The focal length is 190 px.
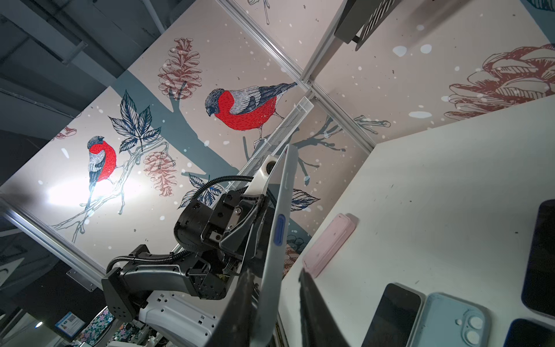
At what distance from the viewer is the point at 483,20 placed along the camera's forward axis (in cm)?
37.7

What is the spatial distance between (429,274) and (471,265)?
0.061 m

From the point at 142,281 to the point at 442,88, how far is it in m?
0.814

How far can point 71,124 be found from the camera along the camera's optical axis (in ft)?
2.304

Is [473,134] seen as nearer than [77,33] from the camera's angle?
Yes

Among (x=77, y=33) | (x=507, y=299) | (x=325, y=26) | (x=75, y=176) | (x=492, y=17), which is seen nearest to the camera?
(x=507, y=299)

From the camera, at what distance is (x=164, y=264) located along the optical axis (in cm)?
37.0

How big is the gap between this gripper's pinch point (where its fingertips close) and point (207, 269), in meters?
0.275

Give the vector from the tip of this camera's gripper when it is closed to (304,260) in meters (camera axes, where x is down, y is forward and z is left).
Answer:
(0.220, 0.543, -0.094)

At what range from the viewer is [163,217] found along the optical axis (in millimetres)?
743

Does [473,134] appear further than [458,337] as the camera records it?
Yes

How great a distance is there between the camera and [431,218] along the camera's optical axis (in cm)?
40.3

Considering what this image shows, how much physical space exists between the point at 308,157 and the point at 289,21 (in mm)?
477

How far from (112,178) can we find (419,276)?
94.7cm

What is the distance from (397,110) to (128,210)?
1.017 m

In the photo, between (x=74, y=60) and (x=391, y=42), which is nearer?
(x=391, y=42)

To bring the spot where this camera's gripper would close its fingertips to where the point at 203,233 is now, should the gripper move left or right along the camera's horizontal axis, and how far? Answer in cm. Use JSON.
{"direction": "left", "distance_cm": 9.1}

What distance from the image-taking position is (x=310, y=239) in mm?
836

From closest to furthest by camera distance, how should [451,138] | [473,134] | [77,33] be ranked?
[473,134] → [451,138] → [77,33]

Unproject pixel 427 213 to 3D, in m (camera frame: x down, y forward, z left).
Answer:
(0.084, 0.417, -0.325)

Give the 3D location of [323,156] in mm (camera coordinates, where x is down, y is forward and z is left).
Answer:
(-64, 869, -214)

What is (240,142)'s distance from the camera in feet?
2.655

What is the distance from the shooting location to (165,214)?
0.745 meters

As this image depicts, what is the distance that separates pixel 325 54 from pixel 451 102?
385mm

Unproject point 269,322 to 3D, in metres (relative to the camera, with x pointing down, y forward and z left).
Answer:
(0.064, 0.089, 0.003)

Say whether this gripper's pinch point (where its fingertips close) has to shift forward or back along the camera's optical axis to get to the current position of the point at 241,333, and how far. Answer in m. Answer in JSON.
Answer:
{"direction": "back", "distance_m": 0.027}

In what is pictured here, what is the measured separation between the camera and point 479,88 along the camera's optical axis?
0.457 m
